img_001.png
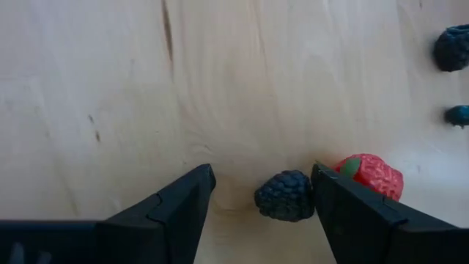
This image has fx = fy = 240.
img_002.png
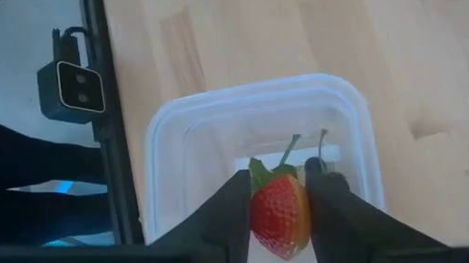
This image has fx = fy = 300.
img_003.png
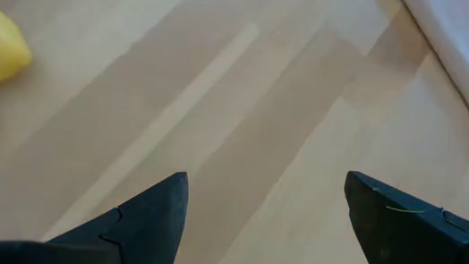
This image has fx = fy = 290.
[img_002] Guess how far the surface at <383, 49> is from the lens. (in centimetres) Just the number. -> 20.8
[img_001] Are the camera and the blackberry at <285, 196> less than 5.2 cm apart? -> no
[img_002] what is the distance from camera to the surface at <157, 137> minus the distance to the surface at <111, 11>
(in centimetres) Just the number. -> -14.8
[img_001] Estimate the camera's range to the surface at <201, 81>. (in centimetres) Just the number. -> 10.5
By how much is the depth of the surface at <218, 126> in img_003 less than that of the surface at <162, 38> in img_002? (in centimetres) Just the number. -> 8.3
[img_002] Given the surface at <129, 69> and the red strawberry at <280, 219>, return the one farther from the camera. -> surface at <129, 69>
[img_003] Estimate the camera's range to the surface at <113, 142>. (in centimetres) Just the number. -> 18.4
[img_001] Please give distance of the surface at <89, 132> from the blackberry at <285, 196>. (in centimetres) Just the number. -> 8.5
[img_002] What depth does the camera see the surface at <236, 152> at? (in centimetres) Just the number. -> 24.4
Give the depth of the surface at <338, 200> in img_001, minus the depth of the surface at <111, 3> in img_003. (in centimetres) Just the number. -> -12.0
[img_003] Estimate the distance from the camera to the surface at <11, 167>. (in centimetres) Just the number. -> 16.5
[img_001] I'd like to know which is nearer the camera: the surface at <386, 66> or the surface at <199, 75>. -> surface at <199, 75>
